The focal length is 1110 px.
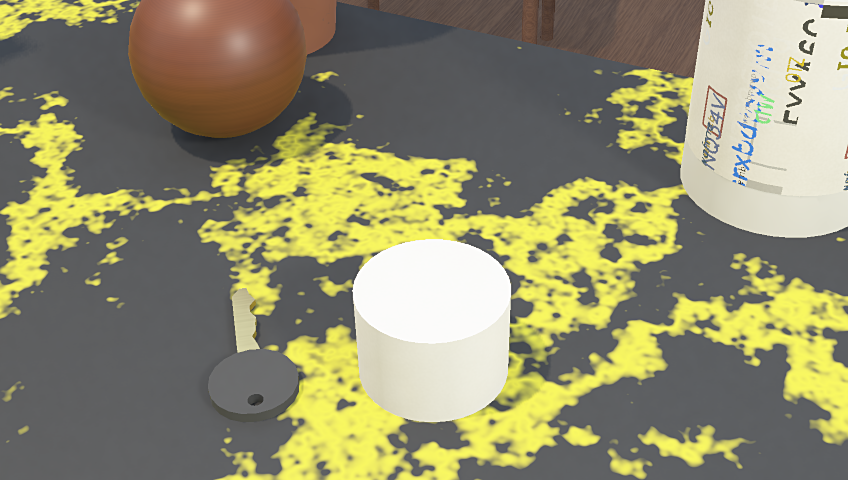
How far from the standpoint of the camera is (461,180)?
0.349 metres

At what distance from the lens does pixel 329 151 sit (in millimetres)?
364

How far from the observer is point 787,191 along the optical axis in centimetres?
31.4

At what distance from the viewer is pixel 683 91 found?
38.9 centimetres

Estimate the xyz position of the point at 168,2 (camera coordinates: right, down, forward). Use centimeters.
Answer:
(-7.7, -7.2, 33.6)

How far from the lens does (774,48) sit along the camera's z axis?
290 millimetres

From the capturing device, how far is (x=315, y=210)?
1.111ft

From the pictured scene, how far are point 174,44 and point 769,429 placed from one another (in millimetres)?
201

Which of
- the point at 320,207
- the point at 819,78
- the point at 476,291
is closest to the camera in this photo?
the point at 476,291

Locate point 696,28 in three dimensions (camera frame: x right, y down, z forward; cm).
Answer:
(58.9, -45.7, 239.7)

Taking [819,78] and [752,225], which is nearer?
[819,78]

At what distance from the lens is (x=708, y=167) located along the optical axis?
32.6 cm

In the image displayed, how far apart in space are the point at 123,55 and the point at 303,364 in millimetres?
185

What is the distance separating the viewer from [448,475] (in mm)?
257

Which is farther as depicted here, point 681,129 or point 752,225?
point 681,129

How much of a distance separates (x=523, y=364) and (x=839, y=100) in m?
0.110

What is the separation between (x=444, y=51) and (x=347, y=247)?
0.120m
